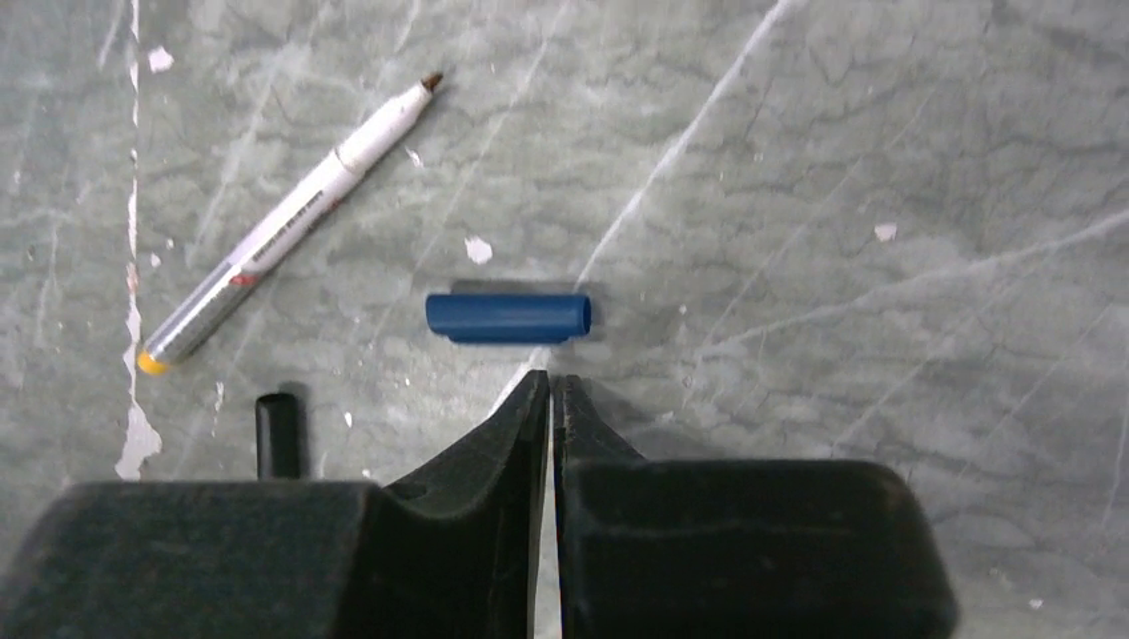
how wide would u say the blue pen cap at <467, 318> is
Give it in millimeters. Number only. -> 12
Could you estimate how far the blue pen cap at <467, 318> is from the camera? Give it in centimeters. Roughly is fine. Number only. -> 15
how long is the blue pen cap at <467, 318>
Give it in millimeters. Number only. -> 42
